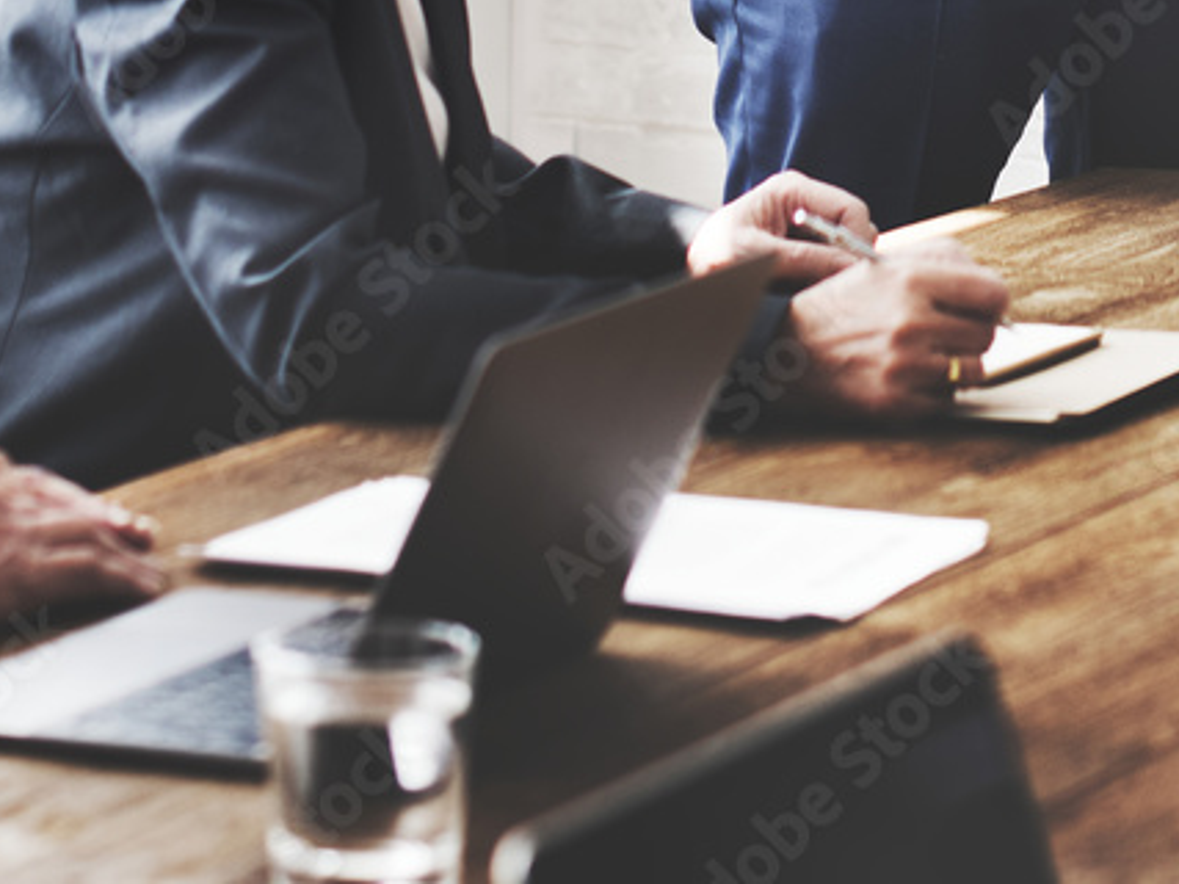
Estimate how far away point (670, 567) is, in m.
3.051
